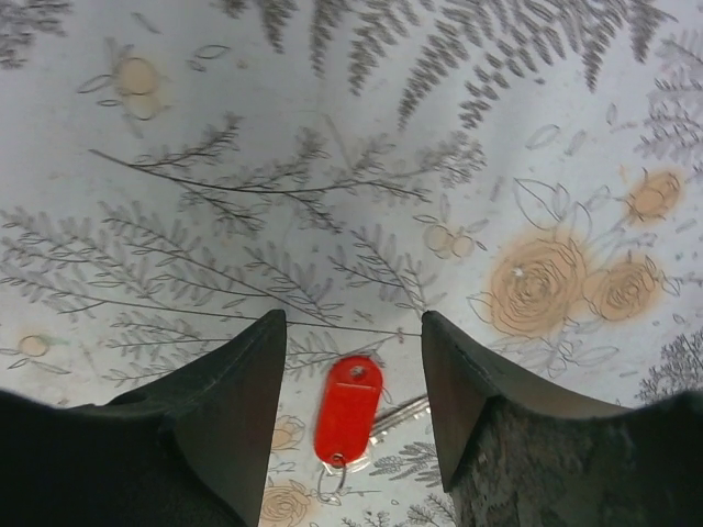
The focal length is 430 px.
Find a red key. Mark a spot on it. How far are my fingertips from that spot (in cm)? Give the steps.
Where the fingertips would meet: pixel (353, 322), depth ≈ 14.9 cm
Red key: pixel (355, 379), depth ≈ 16.4 cm
Forward = object depth − fingertip depth = 16.4 − 14.9 = 1.5 cm
Right of the fingertips ≈ 0.1 cm
Down from the fingertips ≈ 2.4 cm
Distance = √(forward² + right² + down²) = √(1.5² + 0.1² + 2.4²) = 2.8 cm
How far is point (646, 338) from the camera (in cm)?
18.7
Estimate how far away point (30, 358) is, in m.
0.141
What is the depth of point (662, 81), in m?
0.147
